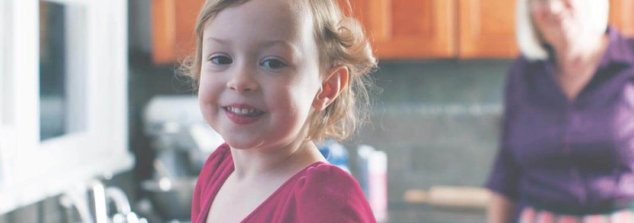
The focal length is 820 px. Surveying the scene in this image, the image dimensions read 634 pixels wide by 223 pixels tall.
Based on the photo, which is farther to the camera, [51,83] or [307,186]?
[51,83]

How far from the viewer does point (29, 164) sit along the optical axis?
2234 millimetres

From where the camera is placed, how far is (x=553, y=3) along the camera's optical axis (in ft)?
6.44

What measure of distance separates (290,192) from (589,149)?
1.44 meters

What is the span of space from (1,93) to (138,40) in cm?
125

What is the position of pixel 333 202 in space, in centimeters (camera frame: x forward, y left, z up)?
(73, -1, -8)

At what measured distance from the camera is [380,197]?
3065 mm

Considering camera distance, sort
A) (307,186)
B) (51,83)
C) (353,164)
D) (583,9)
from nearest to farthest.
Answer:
(307,186)
(583,9)
(51,83)
(353,164)

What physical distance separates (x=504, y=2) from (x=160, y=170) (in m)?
1.37

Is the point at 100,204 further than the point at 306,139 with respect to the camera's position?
Yes

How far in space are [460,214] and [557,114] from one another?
802 millimetres

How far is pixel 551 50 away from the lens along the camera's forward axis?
7.04 feet

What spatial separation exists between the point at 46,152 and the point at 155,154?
94 centimetres

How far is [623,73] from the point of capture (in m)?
2.01

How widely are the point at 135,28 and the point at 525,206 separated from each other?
177 centimetres

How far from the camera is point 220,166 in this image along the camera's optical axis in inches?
37.2

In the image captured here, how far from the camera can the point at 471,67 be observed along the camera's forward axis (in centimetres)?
334

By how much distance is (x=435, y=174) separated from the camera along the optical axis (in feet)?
11.1

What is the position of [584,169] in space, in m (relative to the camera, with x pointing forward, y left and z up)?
(2.05, -0.67, -0.15)

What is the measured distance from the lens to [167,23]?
9.84 feet

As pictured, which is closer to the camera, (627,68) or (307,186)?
(307,186)

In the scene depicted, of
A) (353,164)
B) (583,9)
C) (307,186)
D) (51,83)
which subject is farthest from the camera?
(353,164)

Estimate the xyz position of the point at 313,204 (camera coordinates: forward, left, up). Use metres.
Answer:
(0.73, 0.00, -0.08)
